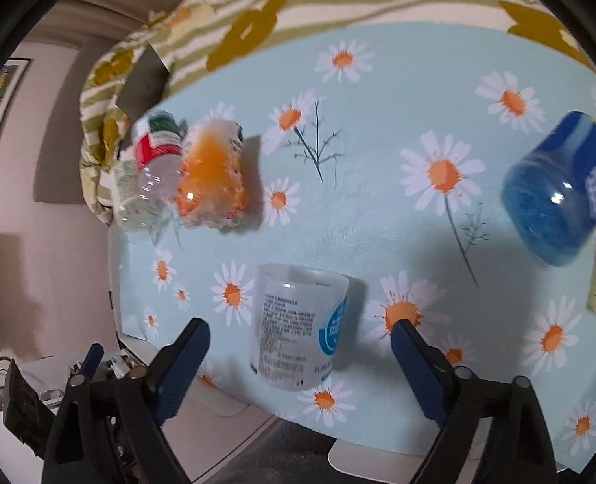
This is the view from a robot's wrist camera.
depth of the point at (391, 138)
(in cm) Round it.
15 centimetres from the camera.

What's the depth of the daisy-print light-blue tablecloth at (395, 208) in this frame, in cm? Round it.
15 centimetres or so.

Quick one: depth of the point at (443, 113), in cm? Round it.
The depth is 13 centimetres.

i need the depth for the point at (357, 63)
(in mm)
Around 160 millimetres.

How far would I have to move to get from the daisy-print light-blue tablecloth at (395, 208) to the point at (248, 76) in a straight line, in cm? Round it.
Roughly 20 centimetres in a straight line.

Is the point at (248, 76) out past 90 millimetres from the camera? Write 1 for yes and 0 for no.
1

